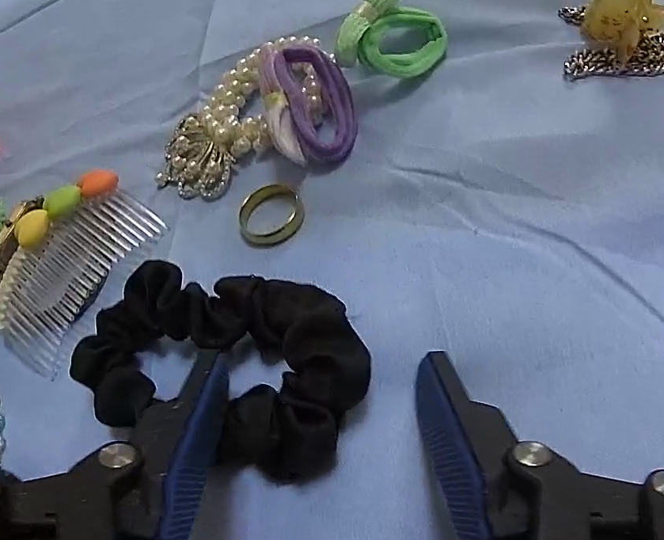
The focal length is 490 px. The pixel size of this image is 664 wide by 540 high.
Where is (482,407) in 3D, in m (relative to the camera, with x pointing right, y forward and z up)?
(0.031, 0.096, -0.029)

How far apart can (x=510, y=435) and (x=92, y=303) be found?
5.99 inches

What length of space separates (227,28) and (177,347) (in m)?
0.175

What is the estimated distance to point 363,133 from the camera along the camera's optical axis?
0.175 metres

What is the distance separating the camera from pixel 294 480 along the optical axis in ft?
0.395

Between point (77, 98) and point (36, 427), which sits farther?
point (77, 98)

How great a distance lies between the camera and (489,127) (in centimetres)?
16.1

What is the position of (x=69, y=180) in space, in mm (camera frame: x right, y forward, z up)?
(-130, 214, 43)

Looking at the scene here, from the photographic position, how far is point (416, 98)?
0.177 metres

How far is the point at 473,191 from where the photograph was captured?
15.0 cm

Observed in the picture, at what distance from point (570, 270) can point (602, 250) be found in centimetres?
1.2

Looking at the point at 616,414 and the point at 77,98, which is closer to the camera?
the point at 616,414

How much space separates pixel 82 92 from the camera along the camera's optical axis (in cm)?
25.3

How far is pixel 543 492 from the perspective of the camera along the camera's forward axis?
0.069 metres

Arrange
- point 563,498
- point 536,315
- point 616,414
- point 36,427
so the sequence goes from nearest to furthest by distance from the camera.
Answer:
point 563,498
point 616,414
point 536,315
point 36,427

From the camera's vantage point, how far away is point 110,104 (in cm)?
23.6

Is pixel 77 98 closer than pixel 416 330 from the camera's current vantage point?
No

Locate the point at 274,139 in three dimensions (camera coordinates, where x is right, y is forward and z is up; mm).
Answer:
(-20, 165, 45)

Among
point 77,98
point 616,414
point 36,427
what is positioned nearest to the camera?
point 616,414

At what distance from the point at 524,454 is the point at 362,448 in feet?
0.167

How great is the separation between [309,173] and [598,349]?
0.113 meters

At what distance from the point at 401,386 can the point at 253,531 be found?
56 mm

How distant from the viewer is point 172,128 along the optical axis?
0.684 feet
